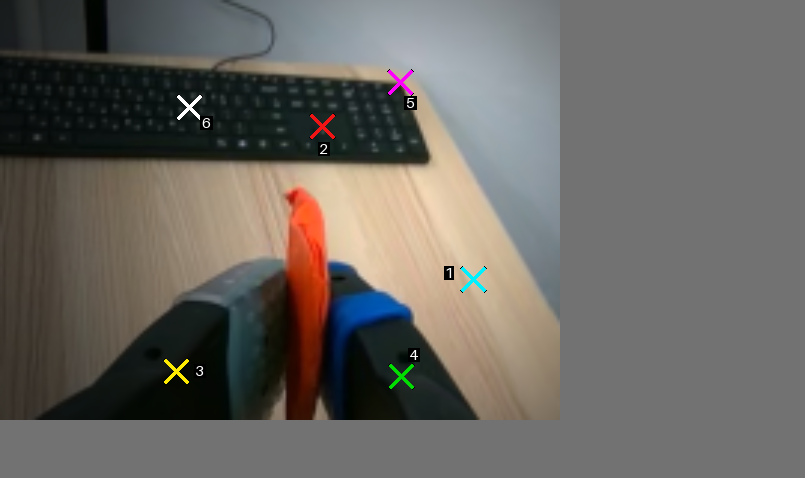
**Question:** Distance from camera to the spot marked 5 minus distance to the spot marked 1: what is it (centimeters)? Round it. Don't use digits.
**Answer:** nineteen centimetres

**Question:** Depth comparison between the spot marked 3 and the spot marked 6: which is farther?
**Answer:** the spot marked 6

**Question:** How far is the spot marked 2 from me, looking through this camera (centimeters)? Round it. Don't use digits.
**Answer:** sixty-two centimetres

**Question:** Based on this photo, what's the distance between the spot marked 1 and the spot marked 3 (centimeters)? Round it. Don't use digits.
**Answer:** forty-eight centimetres

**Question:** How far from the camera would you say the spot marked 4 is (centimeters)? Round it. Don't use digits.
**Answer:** eight centimetres

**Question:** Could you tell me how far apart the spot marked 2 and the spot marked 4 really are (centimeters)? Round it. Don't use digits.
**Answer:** fifty-five centimetres

